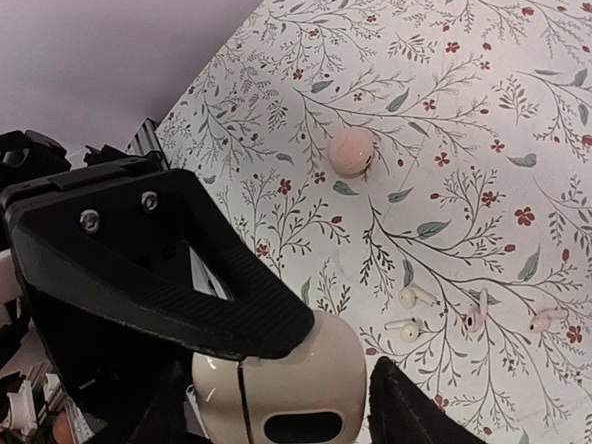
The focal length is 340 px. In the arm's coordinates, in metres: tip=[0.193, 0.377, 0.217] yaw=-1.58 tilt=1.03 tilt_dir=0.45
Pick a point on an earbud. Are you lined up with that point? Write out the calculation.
Earbud: at (408, 326)
Spot straight below the gripper: (277, 376)
Error right in the image ≈ -0.012 m, ignoring height (the point only appears right of the landing spot because of the viewpoint)
Error up in the image ≈ 0.021 m
Image right, in the arm's axes = (cos(yaw), sin(yaw)) = (cos(-1.58), sin(-1.58)) = (-0.009, -1.000)
Image up, in the arm's axes = (-sin(yaw), cos(yaw)) = (1.000, -0.009)
Move = error right · image right + error up · image up = -0.012 · (-0.009, -1.000) + 0.021 · (1.000, -0.009) = (0.021, 0.012) m
New position = tip + move = (0.193, 0.377) + (0.021, 0.012) = (0.214, 0.389) m
Length of the move = √(0.021² + 0.012²) = 0.024 m
Lined up (within 0.02 m)? 0.024 ≥ 0.02, so no
